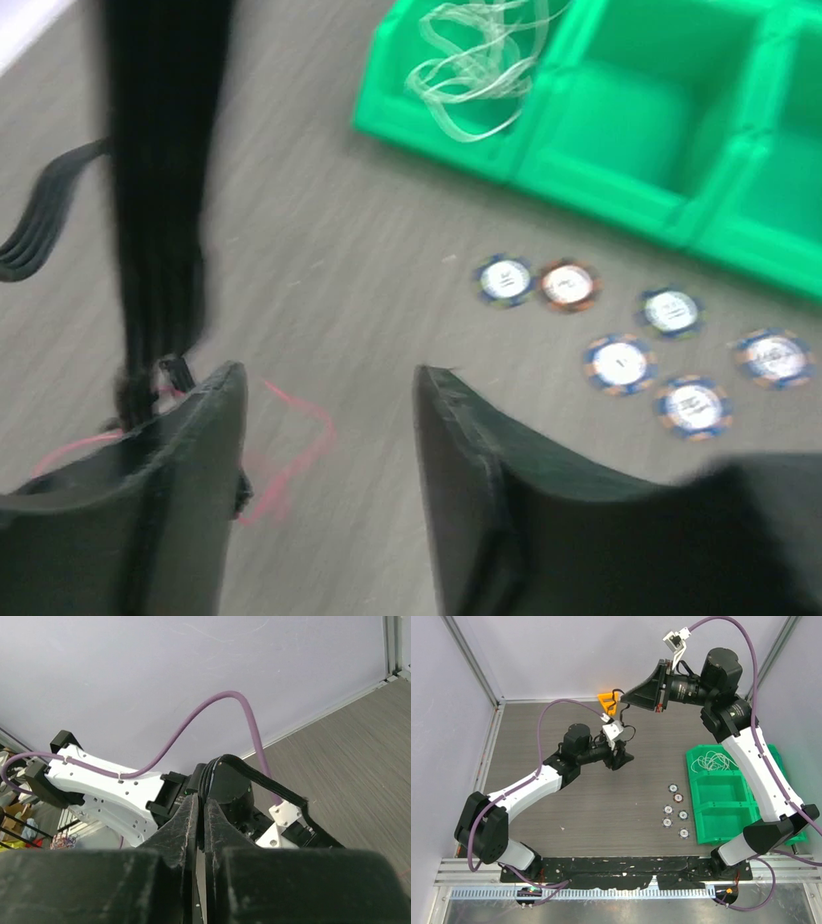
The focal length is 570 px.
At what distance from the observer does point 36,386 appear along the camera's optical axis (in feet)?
1.115

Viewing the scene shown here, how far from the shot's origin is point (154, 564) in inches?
2.66

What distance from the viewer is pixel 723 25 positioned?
0.432 metres

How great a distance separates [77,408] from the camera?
33.6 centimetres

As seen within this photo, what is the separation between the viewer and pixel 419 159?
1.444 ft

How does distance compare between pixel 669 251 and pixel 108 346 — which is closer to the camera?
pixel 108 346

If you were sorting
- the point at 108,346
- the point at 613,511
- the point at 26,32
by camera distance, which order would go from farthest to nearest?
1. the point at 26,32
2. the point at 108,346
3. the point at 613,511

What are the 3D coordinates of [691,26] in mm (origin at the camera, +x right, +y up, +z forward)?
(204, 207, 441)

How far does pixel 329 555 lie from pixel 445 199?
0.834 ft

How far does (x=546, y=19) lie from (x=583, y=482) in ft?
1.576

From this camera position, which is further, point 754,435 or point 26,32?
point 26,32

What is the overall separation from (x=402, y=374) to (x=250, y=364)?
98 millimetres

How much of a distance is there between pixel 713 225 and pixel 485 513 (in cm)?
35.5

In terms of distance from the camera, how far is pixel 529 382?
37.0cm

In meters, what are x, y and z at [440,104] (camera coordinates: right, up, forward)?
(0.020, 0.144, 0.406)

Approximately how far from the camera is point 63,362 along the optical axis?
1.143 ft

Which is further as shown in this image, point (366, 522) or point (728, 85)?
point (728, 85)

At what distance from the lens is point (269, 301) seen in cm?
37.9

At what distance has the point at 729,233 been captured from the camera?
0.379m

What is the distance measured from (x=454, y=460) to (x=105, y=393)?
1.031ft

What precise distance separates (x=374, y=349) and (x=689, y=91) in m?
0.335

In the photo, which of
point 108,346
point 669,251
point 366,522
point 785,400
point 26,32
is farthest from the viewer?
point 26,32

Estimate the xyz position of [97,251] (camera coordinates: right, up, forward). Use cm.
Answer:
(-22.3, 4.1, 38.5)
